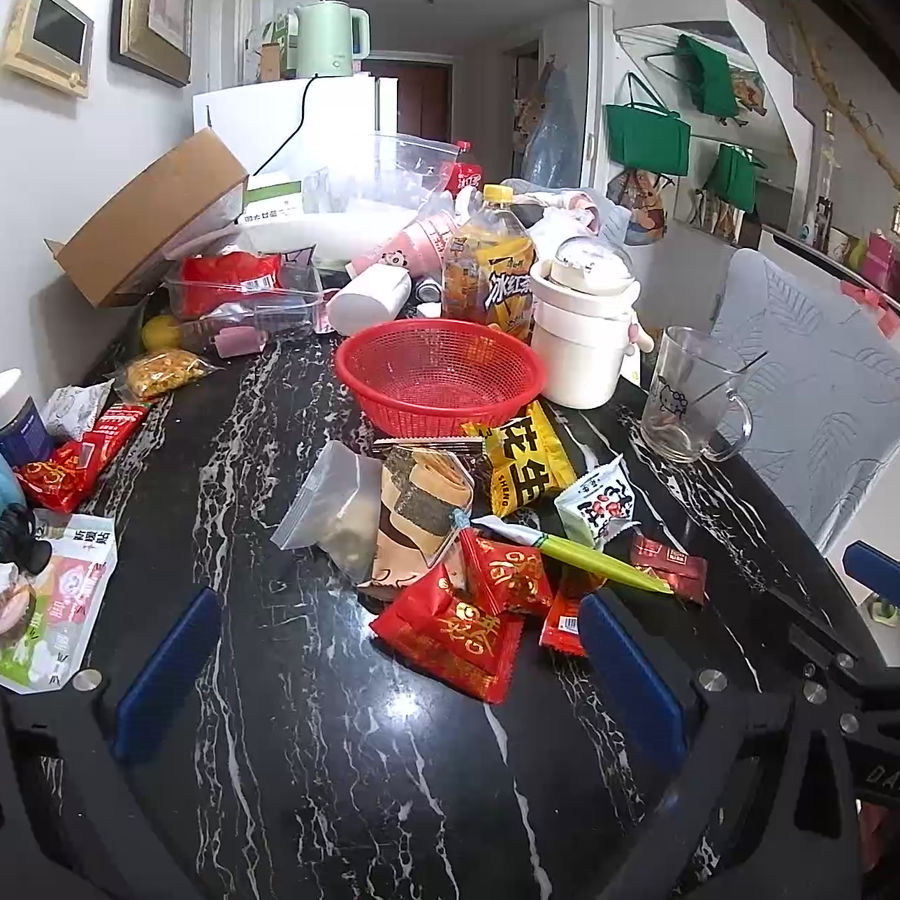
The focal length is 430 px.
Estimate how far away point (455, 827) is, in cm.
14.6
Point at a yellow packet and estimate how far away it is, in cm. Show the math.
Pixel: (530, 466)
Endpoints: (509, 421), (536, 498)
Apparent span = √((536 − 509)² + (498 − 421)²) = 82 px
Real span ≈ 5.8 cm
Depth = focal length × real span / apparent span = 430 × 5.8 / 82 = 30.4 cm
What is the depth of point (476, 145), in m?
2.686
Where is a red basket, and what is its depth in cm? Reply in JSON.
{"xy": [422, 377], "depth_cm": 43.8}
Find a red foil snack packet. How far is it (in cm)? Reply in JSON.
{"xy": [507, 579], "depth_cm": 20.7}
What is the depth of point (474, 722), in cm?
18.9
